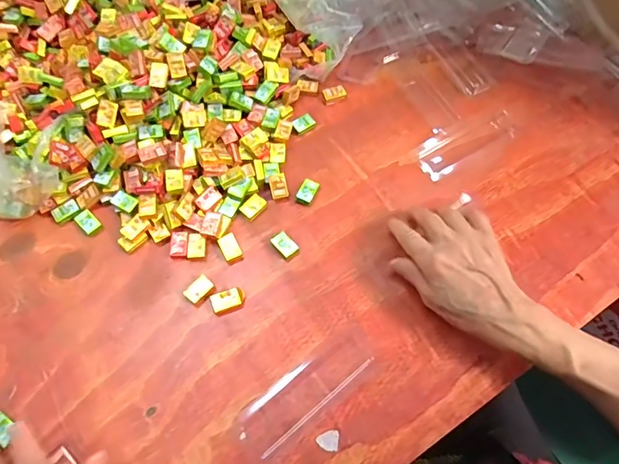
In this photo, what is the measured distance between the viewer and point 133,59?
450mm

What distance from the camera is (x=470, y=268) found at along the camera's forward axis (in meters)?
0.364

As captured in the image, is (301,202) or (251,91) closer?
(301,202)

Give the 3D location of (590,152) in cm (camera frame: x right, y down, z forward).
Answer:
(31.7, -9.0, 50.0)

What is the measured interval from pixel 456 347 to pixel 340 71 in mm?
350

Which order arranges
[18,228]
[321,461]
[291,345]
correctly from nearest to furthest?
[321,461] < [291,345] < [18,228]

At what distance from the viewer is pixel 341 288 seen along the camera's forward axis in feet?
1.360

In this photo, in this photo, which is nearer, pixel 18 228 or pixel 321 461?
pixel 321 461

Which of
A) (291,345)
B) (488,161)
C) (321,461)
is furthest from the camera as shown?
(488,161)

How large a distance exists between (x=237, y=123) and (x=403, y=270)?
239 mm

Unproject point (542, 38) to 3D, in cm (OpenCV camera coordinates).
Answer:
(28.1, -23.5, 53.4)

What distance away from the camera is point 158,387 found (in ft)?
1.214

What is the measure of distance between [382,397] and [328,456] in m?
0.065

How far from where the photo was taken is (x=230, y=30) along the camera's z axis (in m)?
0.497

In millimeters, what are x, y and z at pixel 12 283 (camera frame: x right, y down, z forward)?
(-282, 49, 406)

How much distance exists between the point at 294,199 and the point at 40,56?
343 mm

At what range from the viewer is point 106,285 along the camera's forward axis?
40.8 cm

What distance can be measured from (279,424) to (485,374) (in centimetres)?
18.4

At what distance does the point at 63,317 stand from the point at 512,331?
1.272 feet

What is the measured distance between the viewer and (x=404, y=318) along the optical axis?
40.2cm

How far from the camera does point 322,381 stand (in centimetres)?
37.6

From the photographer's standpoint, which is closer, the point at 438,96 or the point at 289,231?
the point at 289,231

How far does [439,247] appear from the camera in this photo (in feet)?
1.244
